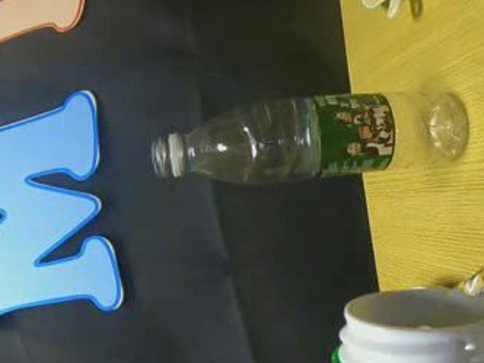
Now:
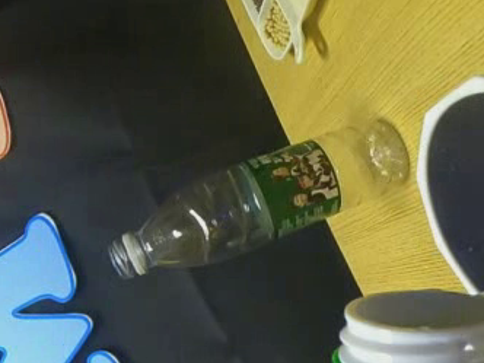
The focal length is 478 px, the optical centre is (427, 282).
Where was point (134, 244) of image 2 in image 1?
[179, 146]
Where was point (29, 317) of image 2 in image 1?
[40, 186]
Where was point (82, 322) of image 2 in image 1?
[90, 204]
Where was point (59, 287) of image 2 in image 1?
[79, 165]
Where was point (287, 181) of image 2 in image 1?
[348, 127]
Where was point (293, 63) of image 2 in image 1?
[383, 15]
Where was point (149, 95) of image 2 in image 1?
[230, 5]
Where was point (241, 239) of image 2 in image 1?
[283, 169]
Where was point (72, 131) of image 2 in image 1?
[142, 22]
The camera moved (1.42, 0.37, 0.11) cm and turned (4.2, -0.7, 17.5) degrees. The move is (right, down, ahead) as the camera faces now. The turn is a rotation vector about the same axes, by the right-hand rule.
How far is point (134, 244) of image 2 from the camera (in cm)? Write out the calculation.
Match in image 1: (179, 146)
Lens distortion: too large to triangulate
Depth by eye: about 26.4 cm
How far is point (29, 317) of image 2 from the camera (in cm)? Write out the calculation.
Match in image 1: (40, 186)
Lens distortion: too large to triangulate
Depth by eye: about 50.5 cm
